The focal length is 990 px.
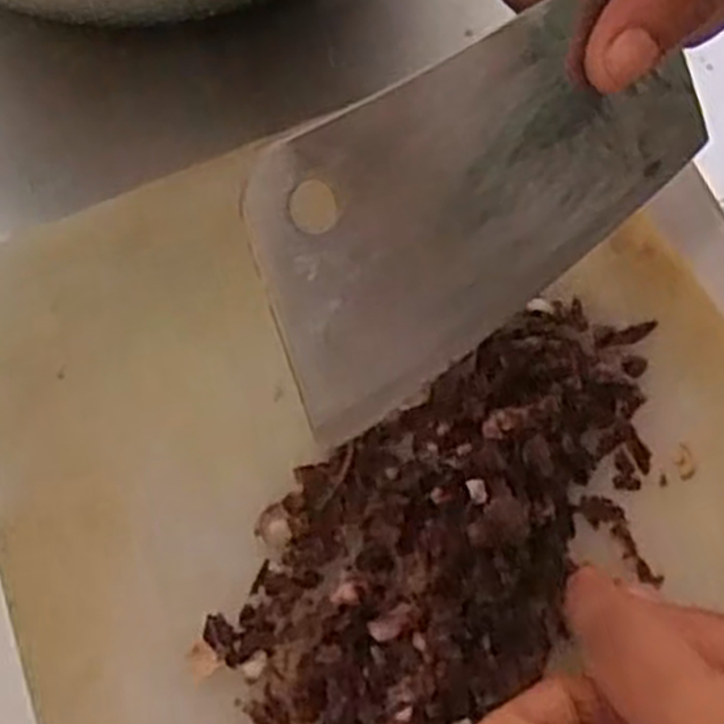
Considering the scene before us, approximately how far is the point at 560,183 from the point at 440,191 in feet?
0.117

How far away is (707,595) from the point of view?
282 millimetres

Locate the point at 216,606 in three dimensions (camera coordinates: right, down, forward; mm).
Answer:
(-40, 65, 291)

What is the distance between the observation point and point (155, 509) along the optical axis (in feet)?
0.988

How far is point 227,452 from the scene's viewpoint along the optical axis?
1.006 feet

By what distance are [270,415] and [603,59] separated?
14.5cm

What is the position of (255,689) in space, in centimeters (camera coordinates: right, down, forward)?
(-2.7, 8.3, 27.9)

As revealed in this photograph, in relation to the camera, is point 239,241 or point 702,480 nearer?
point 702,480

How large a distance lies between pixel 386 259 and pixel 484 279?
0.027 meters

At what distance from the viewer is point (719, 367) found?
1.033 feet

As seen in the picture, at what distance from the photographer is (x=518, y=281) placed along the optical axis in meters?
0.249

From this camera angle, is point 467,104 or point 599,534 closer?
point 467,104

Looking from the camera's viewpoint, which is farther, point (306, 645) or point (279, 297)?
point (306, 645)

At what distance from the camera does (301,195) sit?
0.220m

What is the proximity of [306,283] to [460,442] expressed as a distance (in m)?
0.093

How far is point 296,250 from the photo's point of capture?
0.222 meters

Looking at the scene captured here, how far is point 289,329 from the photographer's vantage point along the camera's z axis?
0.224 meters

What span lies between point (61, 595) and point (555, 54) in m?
0.199

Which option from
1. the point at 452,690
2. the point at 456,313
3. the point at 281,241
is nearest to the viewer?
the point at 281,241

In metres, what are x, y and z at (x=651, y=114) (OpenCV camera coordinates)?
(0.078, -0.066, 0.257)

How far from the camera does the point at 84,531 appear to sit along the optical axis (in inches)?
11.80

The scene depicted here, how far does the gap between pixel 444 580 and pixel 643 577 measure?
2.22 inches

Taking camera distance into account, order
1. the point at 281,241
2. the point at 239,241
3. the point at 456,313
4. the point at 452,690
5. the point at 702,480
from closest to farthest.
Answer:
1. the point at 281,241
2. the point at 456,313
3. the point at 452,690
4. the point at 702,480
5. the point at 239,241
